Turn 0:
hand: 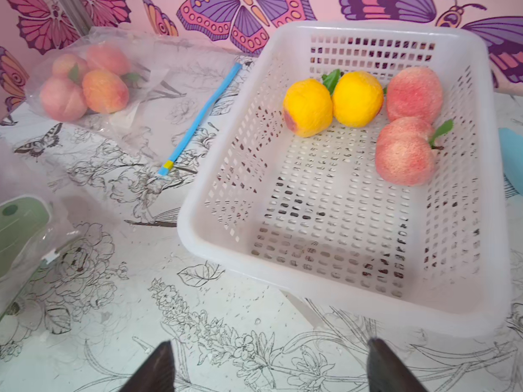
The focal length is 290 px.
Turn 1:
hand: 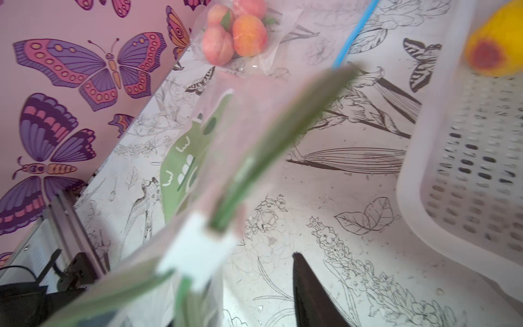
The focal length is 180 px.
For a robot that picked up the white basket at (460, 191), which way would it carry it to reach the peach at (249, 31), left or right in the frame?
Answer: Left
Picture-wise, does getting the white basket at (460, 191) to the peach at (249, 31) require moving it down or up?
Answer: Up
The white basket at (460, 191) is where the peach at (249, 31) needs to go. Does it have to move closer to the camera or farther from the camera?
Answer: Closer
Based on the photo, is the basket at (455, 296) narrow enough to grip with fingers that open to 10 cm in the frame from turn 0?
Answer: No
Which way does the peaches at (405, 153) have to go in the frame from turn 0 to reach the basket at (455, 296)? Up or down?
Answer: Down
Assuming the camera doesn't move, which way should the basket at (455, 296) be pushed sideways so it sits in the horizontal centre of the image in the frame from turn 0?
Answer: Left
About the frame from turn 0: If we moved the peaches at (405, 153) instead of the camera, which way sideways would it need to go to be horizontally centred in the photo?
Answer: Left
